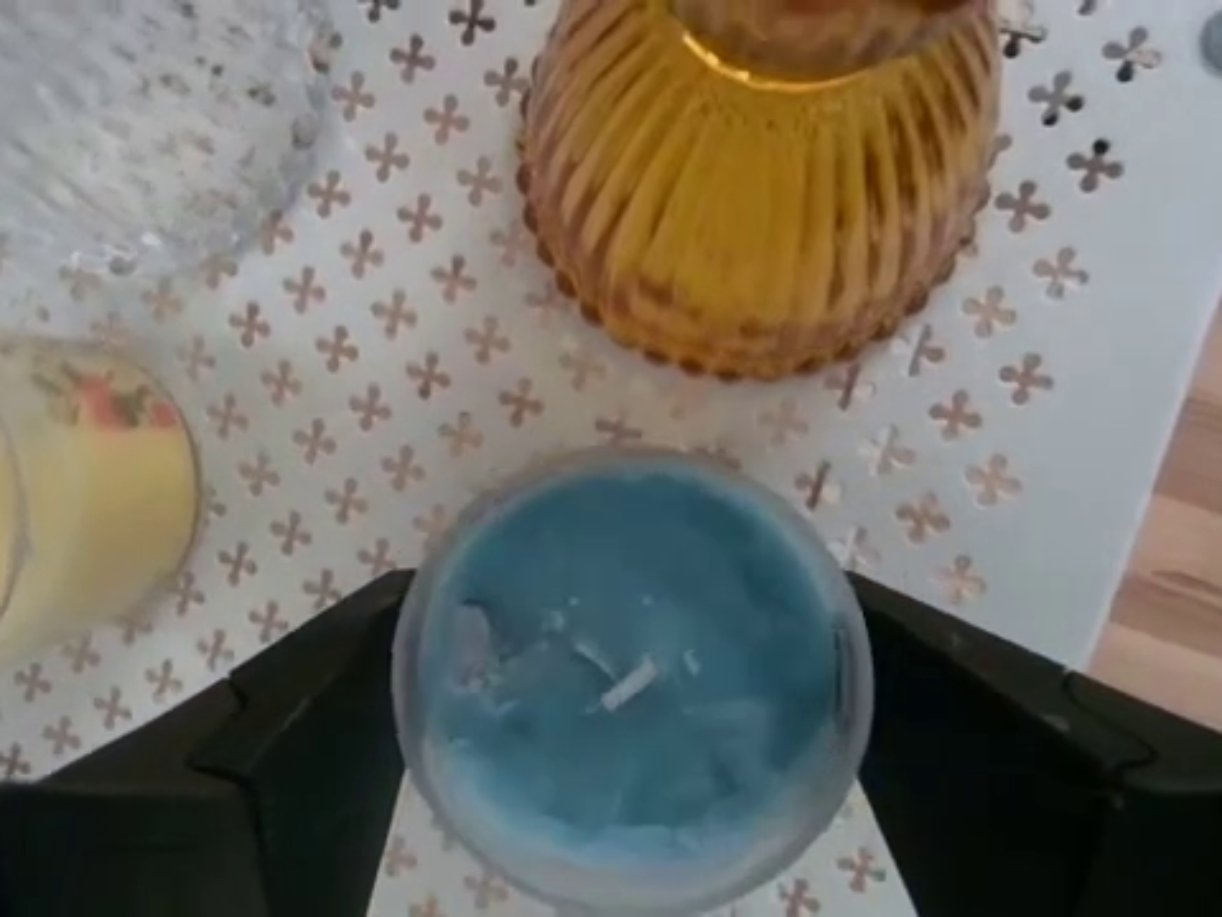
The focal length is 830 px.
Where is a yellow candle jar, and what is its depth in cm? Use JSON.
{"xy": [757, 131], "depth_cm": 8.3}
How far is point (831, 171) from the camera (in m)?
0.09
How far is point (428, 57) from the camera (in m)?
0.13
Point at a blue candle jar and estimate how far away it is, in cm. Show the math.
Pixel: (632, 673)
Edge pixels: (395, 681), (869, 681)
Span in pixels = 869 - 395 = 474 px
Real span: about 5.1 cm
Distance from the camera = focal length * real span / span in pixels = 830 * 5.1 / 474 = 8.9 cm
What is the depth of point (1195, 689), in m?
0.26
